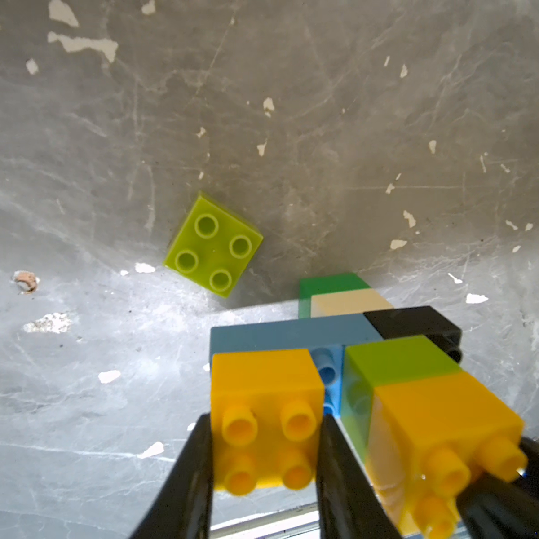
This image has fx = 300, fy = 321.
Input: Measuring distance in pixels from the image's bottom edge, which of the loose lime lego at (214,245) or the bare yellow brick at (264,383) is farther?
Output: the loose lime lego
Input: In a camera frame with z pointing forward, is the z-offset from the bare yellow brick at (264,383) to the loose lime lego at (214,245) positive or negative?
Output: positive
